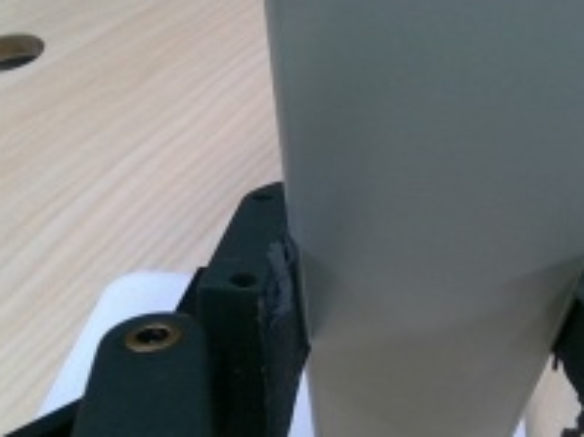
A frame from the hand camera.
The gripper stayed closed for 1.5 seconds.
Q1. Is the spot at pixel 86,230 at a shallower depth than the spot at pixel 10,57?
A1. Yep

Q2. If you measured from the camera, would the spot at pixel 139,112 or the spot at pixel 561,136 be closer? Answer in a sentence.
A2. The spot at pixel 561,136 is closer.

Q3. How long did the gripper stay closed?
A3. It stayed closed for 1.5 seconds.

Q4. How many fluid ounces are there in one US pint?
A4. There are 16 US fluid ounces in one US pint.

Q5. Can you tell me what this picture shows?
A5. It shows a close-up of a smooth grey object between dark gripper fingers, above a pale wood-grain surface.

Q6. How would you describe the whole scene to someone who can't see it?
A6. A large, plain grey object fills much of the right side of the view, with black gripper parts on either side of it. Behind them is a light surface with a wood-grain pattern and a round hole near the upper left. Something flat and white with a rounded corner lies beneath the gripper on the left.

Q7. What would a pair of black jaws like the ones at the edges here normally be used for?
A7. They are normally used to grip and hold objects so they can be picked up or moved.

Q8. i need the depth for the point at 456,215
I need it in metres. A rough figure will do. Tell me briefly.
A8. 0.08 metres or so.

